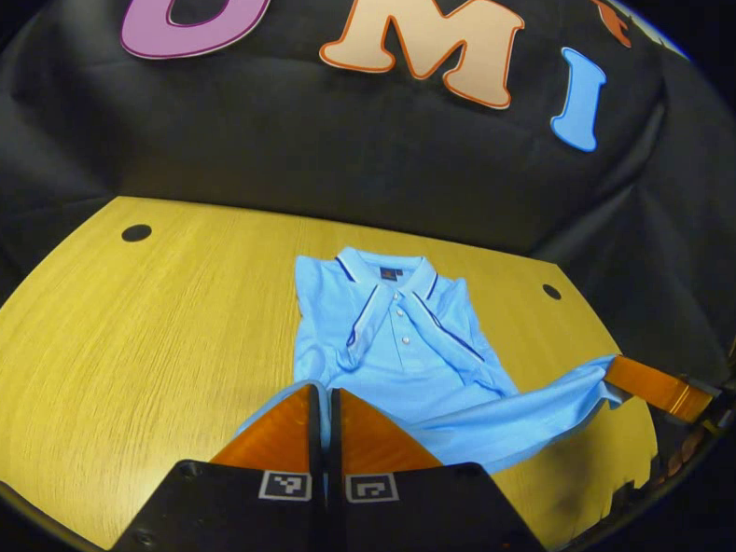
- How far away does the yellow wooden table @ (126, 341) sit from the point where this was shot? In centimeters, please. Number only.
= 23.8
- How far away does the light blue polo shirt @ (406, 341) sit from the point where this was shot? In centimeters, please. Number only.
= 35.1
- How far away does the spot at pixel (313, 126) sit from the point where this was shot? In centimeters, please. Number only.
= 40.4
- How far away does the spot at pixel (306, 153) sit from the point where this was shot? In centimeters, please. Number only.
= 43.9
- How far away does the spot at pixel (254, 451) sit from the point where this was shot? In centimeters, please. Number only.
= 7.8
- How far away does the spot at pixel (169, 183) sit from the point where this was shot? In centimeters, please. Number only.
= 42.4
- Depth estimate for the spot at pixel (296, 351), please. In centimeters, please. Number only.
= 29.6
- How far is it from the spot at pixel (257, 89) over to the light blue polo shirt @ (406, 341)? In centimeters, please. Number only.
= 45.2
